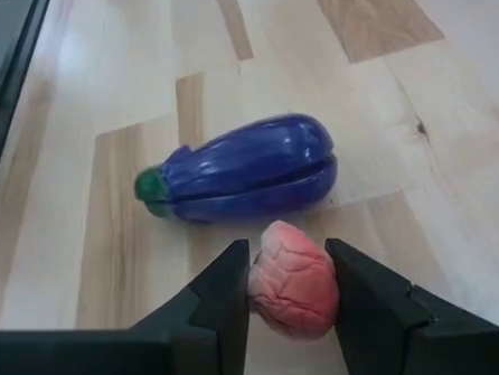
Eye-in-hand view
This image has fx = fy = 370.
gripper aperture needed for the little toy eggplant? Tell me briefly. About 0.029 meters.
Whats the length of the little toy eggplant
Tell me briefly. around 0.069 meters
